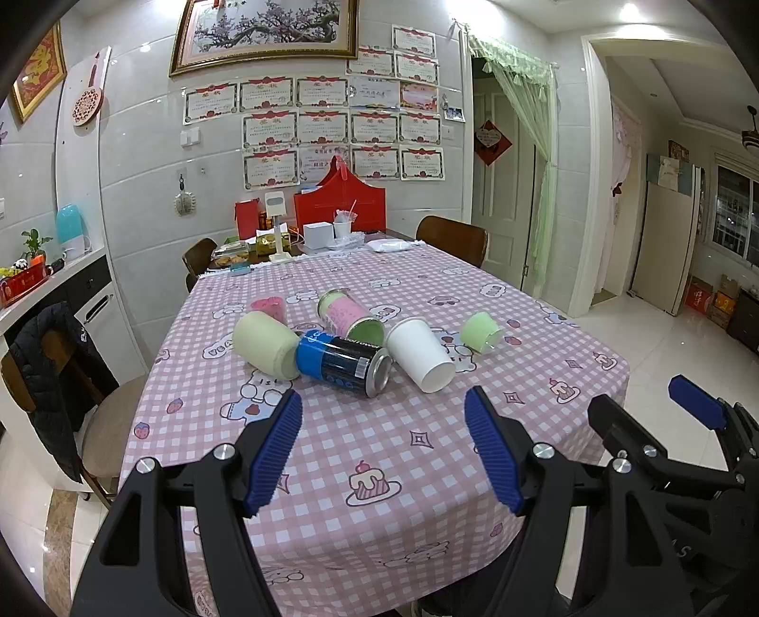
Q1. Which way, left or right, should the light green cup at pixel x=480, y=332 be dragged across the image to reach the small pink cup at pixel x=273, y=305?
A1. left

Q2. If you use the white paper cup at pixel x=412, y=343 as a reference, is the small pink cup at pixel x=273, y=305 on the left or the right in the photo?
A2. left

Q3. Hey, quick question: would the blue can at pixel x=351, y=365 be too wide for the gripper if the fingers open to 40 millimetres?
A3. Yep

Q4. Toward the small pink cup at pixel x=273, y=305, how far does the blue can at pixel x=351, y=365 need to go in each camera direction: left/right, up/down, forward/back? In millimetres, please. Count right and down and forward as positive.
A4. [-145, -76, +119]

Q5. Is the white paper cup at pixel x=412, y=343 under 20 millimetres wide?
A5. Nope

